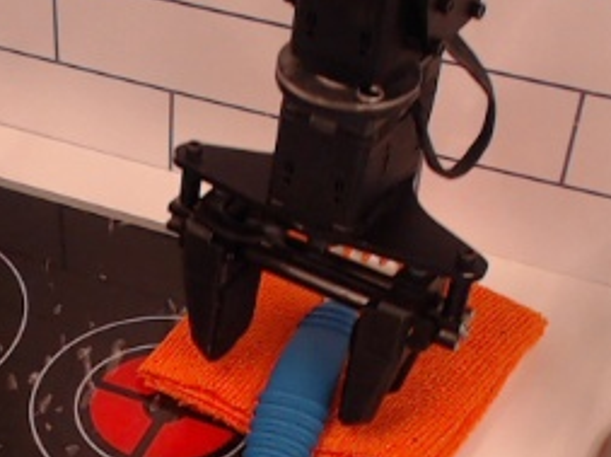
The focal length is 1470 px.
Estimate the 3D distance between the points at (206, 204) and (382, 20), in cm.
9.4
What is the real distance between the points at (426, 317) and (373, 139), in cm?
5.7
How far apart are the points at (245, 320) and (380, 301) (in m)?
0.069
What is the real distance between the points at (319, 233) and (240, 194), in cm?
2.9
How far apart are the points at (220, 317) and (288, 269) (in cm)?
3.2
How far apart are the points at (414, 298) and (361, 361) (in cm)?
2.6
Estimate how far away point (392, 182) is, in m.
0.434
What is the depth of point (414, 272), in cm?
43.2
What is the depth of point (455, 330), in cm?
42.6
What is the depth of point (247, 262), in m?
0.460
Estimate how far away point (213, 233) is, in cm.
45.0
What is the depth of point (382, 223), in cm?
43.0
